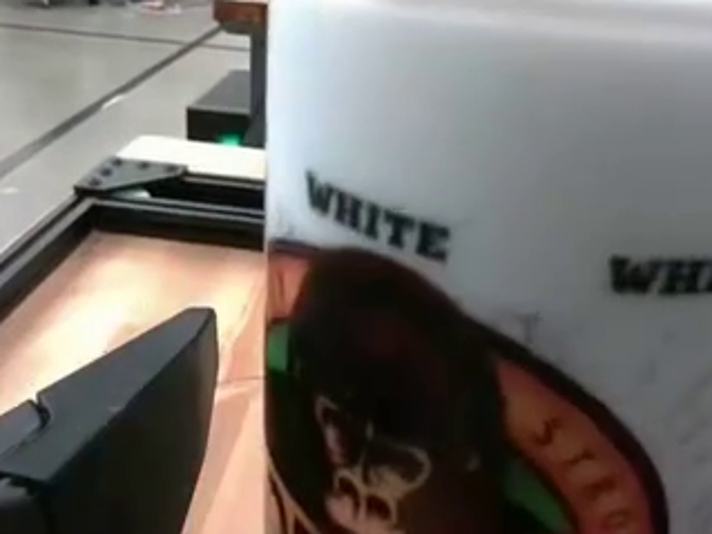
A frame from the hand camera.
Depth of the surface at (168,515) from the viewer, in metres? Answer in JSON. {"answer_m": 0.088}
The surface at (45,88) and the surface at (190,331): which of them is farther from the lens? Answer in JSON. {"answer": "surface at (45,88)"}
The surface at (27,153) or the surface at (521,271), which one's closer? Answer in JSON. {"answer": "surface at (521,271)"}
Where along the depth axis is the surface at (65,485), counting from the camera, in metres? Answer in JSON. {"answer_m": 0.063}
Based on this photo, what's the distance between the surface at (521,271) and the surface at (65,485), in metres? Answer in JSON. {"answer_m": 0.042}
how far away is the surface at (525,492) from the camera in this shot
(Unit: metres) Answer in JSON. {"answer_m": 0.064}
